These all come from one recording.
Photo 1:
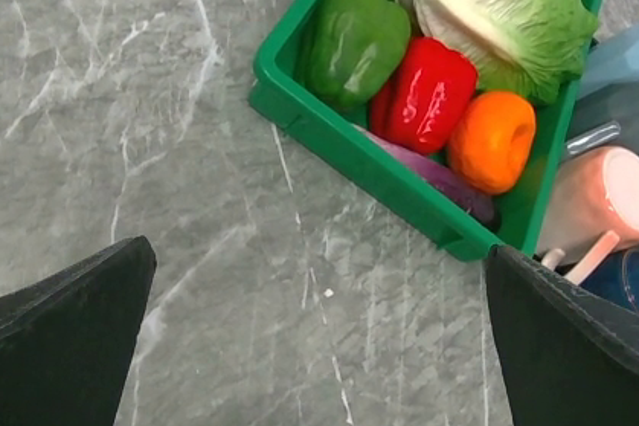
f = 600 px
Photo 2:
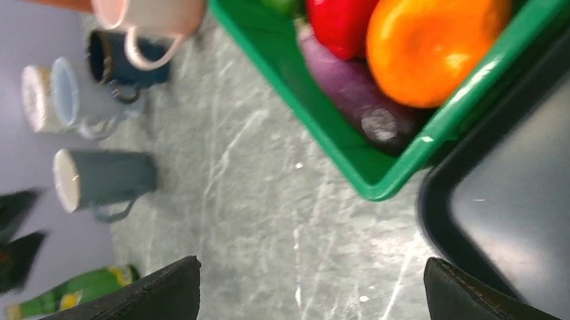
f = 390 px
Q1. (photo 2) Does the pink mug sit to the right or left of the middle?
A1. left

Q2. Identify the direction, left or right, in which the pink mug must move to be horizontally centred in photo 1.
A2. left

